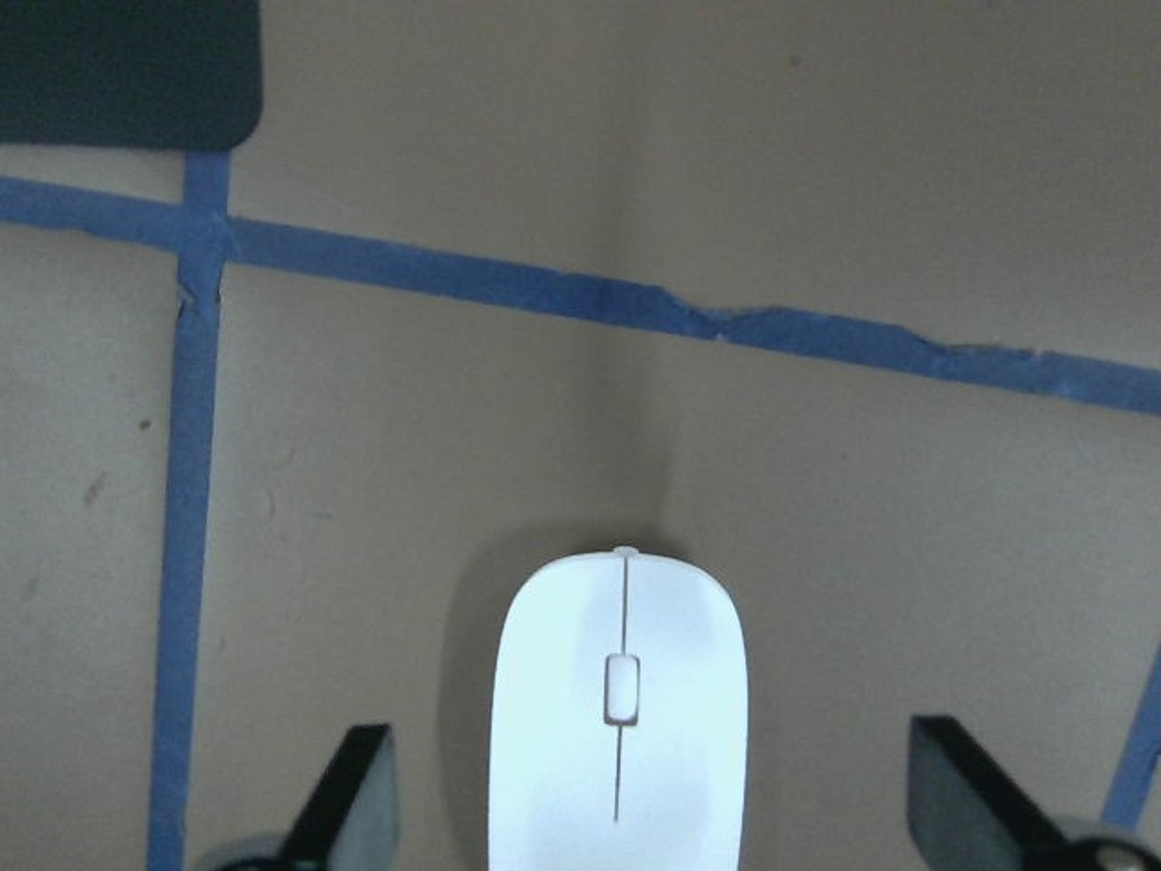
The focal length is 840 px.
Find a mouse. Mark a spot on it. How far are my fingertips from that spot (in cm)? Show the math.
Where the fingertips would meet: pixel (648, 745), depth ≈ 16.0 cm
Mouse: pixel (619, 694), depth ≈ 18.2 cm
Ahead = object depth - fingertip depth = 18.2 - 16.0 = 2.2 cm
Right of the fingertips ≈ -0.5 cm
Down from the fingertips ≈ -0.3 cm
Total distance = √(ahead² + right² + down²) = √(2.2² + (-0.5)² + (-0.3)²) = 2.3 cm
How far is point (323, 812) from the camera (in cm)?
11.7
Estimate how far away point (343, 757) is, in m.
0.132
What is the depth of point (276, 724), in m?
0.211
